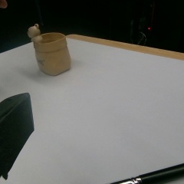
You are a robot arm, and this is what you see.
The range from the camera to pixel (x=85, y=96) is 0.30 metres.
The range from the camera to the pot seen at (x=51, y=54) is 0.35 metres.
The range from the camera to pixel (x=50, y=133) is 0.24 metres.
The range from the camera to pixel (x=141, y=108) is 0.26 metres.
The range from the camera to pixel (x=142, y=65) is 0.38 metres.
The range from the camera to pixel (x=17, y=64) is 0.45 metres.
